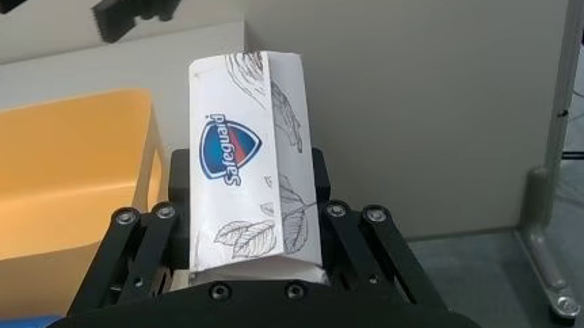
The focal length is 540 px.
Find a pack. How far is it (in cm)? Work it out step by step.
Position in the image: (241, 178)
Opposite edges: (190, 163), (312, 158)
Size in the image = √((312 - 190)² + (163 - 158)²) = 122 px
True size ≈ 3.5 cm
Distance = focal length · true size / size in the image = 540 · 3.5 / 122 = 15.5 cm
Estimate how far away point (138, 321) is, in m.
0.115
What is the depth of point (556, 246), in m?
1.186
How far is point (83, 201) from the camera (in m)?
0.543
